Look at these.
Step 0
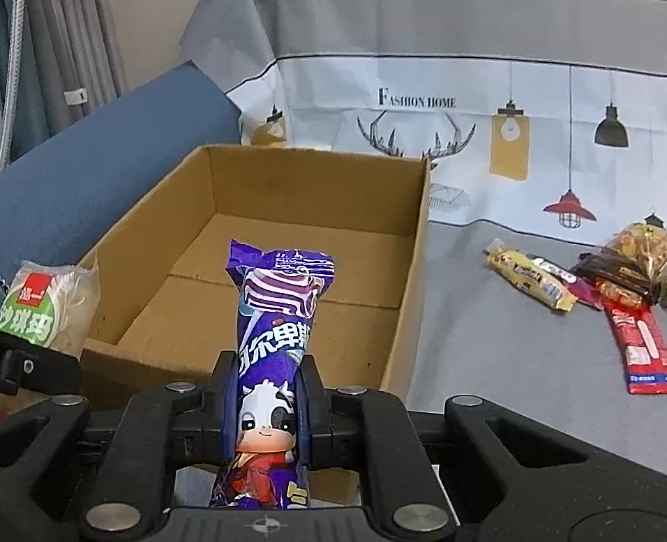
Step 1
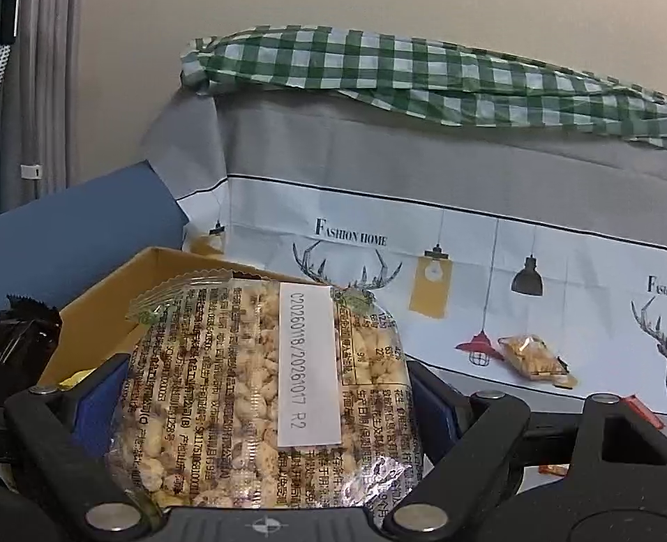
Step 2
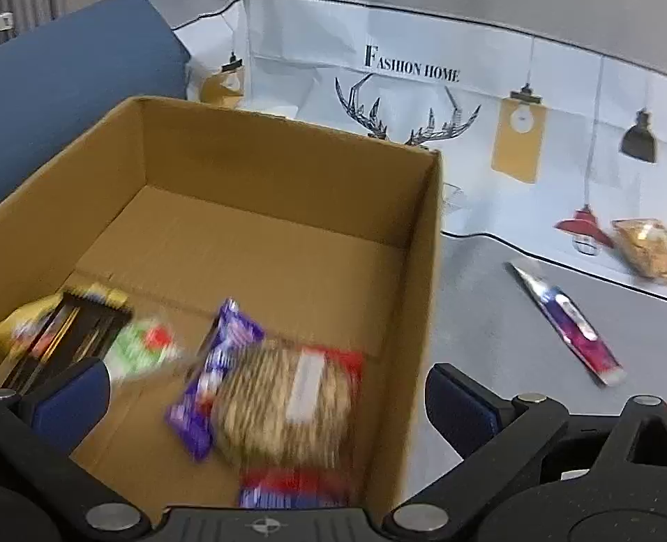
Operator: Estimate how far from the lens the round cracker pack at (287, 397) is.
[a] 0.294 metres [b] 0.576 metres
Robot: a
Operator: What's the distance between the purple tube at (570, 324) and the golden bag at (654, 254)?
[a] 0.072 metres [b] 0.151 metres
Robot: b
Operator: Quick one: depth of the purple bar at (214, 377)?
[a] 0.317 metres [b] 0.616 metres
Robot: a
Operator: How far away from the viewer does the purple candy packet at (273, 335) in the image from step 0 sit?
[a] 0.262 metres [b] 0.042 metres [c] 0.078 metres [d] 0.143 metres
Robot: d
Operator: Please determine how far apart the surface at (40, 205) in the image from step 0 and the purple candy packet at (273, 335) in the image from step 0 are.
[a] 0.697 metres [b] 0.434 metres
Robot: b
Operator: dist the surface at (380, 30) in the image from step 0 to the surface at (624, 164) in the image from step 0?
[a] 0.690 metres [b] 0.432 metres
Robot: b
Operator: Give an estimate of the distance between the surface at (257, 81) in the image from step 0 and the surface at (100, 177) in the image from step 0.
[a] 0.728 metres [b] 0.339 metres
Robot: b
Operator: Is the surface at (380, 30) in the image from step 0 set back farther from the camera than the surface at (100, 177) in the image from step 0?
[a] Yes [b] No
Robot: a
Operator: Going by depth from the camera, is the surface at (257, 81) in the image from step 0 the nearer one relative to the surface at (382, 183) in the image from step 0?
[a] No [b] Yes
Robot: a
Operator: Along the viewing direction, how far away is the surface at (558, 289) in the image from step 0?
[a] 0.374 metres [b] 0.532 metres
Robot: b
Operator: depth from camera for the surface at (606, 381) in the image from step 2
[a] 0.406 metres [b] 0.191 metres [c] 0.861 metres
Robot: a
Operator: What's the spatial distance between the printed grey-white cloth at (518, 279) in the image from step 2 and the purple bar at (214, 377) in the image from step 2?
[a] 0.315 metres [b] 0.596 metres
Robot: a
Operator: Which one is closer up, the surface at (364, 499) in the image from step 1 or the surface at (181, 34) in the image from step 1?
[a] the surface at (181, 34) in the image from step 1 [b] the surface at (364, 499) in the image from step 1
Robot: b
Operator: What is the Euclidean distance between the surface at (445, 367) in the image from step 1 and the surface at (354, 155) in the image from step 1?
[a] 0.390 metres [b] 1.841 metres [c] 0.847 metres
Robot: a
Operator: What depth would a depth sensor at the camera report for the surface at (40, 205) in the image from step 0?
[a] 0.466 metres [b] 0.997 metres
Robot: a
